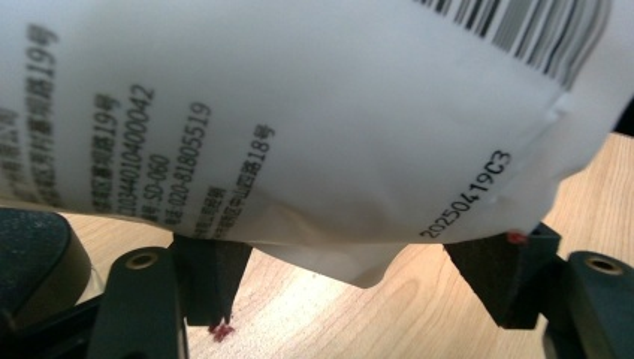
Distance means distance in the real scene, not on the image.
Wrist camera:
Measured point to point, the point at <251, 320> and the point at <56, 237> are 9.4 cm apart.
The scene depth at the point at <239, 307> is 15.5 cm.
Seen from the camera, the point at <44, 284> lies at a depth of 6.3 cm.
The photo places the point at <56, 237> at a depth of 8.0 cm.
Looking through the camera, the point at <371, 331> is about 14.9 cm away.
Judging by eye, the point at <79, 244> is 8.5 cm from the camera.
